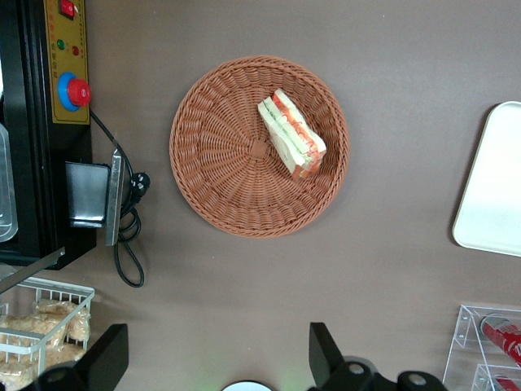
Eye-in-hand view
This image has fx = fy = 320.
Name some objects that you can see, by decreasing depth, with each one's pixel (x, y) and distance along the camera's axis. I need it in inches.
clear acrylic rack: [473, 360]; 25.1 in
packaged bread: [78, 329]; 23.8 in
white tray: [488, 217]; 22.6 in
red soda can: [503, 333]; 22.6 in
round wicker basket: [225, 164]; 21.8 in
packaged bread: [41, 323]; 21.8 in
white wire basket: [19, 345]; 19.1 in
packaged bread: [300, 149]; 17.4 in
black machine: [45, 94]; 16.8 in

